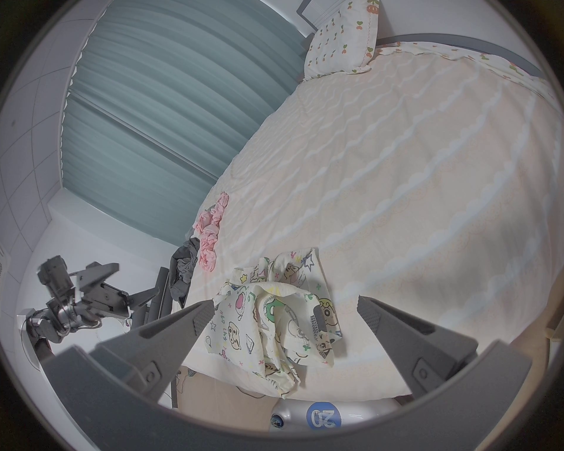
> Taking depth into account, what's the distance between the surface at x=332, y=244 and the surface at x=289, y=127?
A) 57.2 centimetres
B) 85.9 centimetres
A)
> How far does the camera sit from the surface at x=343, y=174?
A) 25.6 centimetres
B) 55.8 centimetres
A)
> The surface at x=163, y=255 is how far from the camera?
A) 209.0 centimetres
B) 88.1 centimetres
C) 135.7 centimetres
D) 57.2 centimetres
A)
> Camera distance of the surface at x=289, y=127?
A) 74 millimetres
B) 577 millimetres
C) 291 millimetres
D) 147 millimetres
B)
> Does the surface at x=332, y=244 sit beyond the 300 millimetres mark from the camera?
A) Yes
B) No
B)
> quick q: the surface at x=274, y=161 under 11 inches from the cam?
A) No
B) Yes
A)
